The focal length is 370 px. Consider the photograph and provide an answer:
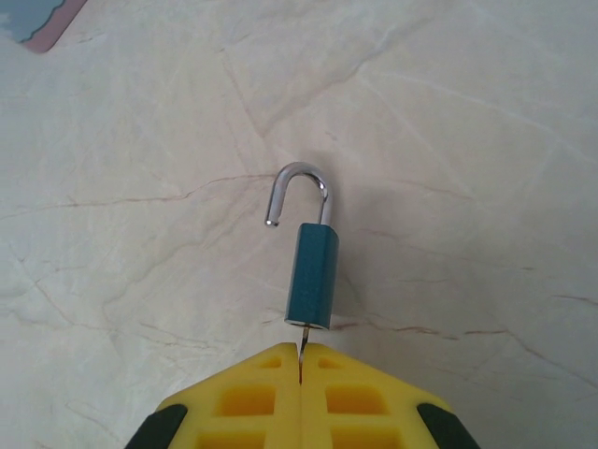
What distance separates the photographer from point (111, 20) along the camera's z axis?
0.555 feet

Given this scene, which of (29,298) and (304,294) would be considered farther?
(29,298)

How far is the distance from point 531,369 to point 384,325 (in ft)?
0.123

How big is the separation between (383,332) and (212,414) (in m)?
0.059

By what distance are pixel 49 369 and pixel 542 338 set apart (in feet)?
0.584

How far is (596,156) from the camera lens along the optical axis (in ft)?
0.307

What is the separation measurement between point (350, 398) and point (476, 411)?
4.5cm

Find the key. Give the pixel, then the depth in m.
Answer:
(304,338), 0.098 m

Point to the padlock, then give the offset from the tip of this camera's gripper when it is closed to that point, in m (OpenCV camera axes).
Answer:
(313, 273), offset (0.003, -0.023, 0.001)

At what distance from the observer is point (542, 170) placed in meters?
0.097

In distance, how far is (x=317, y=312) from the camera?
0.090 meters

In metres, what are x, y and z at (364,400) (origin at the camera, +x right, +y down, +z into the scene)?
(0.014, 0.035, 0.073)

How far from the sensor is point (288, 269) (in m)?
0.120

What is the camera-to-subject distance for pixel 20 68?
18.9cm

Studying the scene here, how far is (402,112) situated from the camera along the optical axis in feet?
0.372

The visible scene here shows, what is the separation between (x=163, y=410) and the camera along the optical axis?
63 mm

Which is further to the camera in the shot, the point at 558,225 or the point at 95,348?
the point at 95,348

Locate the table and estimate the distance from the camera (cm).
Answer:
[467, 140], 10.5 cm

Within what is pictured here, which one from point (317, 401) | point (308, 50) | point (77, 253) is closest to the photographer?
point (317, 401)

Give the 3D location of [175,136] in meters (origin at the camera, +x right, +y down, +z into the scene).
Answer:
(-0.047, -0.036, 0.145)
